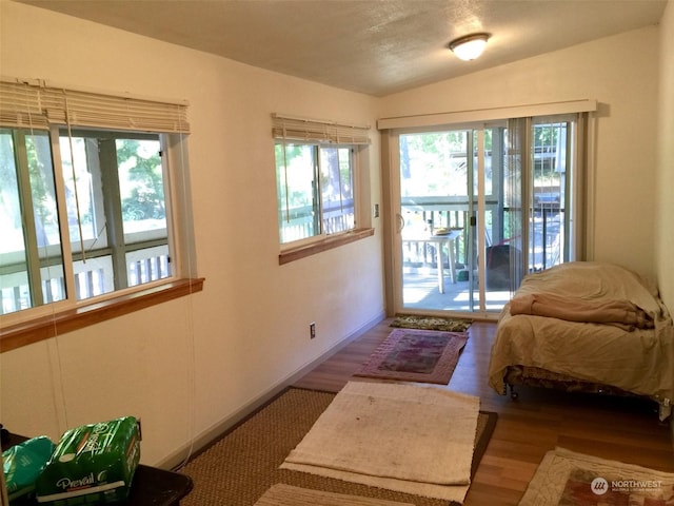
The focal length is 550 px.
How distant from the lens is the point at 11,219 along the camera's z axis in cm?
226

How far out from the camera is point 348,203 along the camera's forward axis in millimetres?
5168

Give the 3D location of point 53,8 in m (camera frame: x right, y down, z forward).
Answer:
(-1.14, -0.98, 2.22)

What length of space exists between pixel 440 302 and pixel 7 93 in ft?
14.6

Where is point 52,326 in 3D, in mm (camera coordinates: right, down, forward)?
(-1152, 296, 2234)

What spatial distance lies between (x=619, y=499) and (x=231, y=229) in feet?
7.92

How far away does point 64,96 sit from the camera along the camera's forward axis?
7.52ft

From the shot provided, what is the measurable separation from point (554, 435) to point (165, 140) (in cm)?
267

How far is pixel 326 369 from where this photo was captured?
168 inches

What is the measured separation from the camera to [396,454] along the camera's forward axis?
292 cm

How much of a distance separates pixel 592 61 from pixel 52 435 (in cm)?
469

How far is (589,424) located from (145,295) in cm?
255

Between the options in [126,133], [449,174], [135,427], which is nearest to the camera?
[135,427]

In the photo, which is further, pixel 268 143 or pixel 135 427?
pixel 268 143

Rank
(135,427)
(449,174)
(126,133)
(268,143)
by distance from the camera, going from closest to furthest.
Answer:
(135,427)
(126,133)
(268,143)
(449,174)

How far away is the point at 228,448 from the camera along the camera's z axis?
305cm

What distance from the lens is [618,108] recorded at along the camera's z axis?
15.0 ft

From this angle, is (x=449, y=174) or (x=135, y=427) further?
(x=449, y=174)

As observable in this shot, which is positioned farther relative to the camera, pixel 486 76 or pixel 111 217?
pixel 486 76

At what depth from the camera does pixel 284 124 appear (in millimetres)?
3838

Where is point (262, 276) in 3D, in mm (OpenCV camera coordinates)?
(-491, 157, 3650)

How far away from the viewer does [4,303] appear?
2.23 meters

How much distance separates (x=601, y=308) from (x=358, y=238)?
2.26 meters
